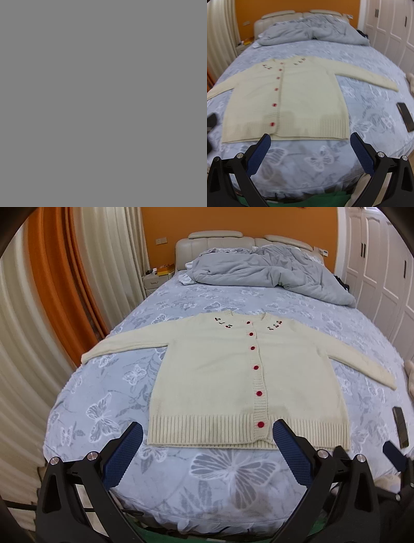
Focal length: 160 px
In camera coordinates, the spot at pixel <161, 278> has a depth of 1643 mm.
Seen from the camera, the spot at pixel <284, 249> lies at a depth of 1158 mm.
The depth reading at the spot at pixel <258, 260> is 1122 mm.
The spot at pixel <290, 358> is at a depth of 429 mm.
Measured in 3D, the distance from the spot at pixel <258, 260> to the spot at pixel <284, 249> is 486 mm.
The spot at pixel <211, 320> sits 597 mm from the camera.
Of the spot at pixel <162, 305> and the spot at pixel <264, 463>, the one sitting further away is the spot at pixel <162, 305>.
